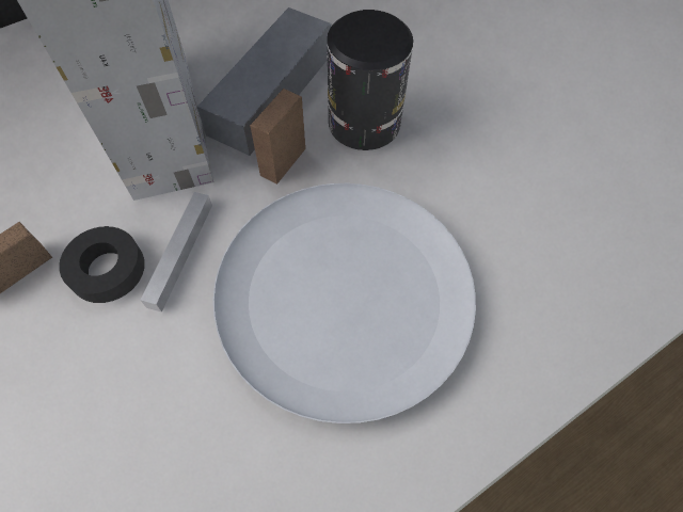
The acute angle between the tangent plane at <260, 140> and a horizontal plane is 90 deg.
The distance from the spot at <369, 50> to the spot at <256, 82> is 12.9 cm.
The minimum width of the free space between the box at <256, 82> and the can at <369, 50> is 4.2 cm.
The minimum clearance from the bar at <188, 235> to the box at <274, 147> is 5.4 cm.
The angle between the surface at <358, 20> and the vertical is 90 deg.
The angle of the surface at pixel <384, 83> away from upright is 0 deg.
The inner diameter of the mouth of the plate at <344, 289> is 21.4 cm.
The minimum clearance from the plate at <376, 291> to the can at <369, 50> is 5.1 cm.
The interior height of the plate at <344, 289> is 1.4 cm.
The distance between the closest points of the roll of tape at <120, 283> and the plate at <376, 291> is 6.9 cm.
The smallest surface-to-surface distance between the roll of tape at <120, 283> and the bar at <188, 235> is 1.7 cm.
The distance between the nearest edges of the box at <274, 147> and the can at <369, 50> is 3.1 cm.
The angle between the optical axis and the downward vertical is 29 deg.
